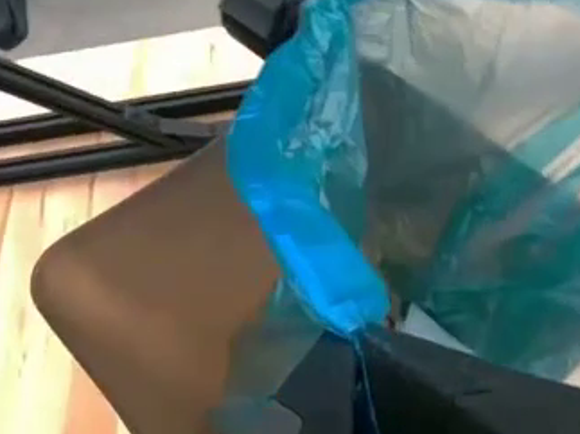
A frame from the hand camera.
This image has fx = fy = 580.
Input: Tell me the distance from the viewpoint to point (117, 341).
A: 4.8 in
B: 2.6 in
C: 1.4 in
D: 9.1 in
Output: D: 9.1 in
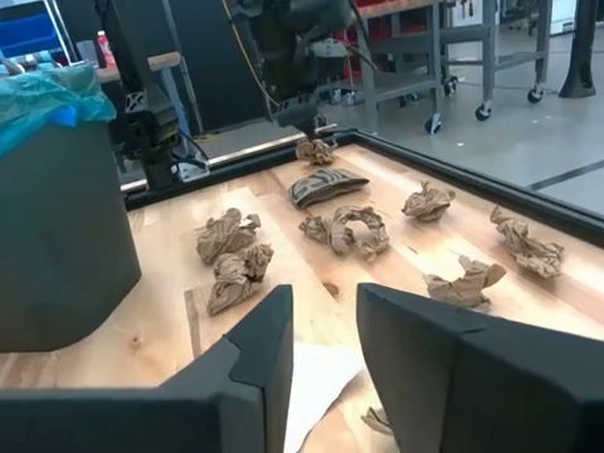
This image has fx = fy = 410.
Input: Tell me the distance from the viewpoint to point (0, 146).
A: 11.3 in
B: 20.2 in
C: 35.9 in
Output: A: 11.3 in
